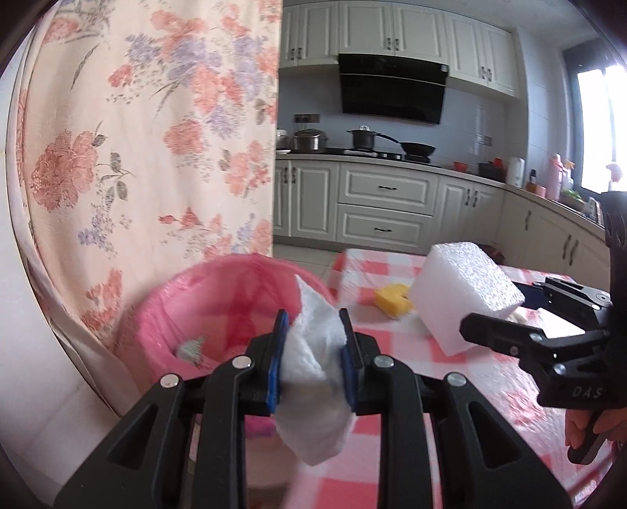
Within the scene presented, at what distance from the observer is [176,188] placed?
369mm

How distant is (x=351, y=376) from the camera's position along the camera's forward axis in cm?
7.6

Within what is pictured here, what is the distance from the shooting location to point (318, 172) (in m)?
1.758

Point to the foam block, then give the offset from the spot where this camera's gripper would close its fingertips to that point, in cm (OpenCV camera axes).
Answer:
[466, 289], offset (9.5, -1.5, -0.5)

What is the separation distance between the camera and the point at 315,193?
6.002 feet

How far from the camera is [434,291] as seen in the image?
14.7 centimetres

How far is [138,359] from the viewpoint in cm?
27.8

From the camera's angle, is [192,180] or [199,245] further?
[199,245]

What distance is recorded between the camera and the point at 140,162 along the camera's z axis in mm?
283

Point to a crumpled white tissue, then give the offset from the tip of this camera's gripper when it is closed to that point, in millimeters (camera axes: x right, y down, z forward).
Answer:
(313, 387), offset (1, 12, -52)

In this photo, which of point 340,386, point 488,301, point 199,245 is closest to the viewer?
point 340,386

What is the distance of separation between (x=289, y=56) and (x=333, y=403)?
7.670 feet

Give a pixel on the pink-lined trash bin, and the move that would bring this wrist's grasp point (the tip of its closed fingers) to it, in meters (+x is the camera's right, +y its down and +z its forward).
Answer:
(219, 313), offset (-0.156, 0.059, 0.250)

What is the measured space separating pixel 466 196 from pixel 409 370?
186.9 centimetres

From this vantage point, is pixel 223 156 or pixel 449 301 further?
pixel 223 156

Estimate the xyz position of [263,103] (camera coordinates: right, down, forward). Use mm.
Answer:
(-138, -439, 580)

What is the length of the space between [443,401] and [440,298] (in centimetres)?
9.3

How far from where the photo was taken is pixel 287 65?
159.8 cm

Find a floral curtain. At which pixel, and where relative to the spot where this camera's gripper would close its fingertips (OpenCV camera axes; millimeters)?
(149, 157), offset (-260, -195, 167)

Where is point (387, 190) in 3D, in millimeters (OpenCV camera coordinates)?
(550, -497, 1669)

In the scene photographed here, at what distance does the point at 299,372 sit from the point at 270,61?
2.579 ft
